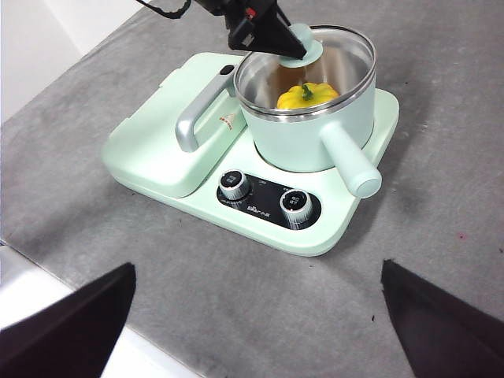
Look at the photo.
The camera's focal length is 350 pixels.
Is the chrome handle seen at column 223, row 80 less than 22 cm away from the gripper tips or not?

No.

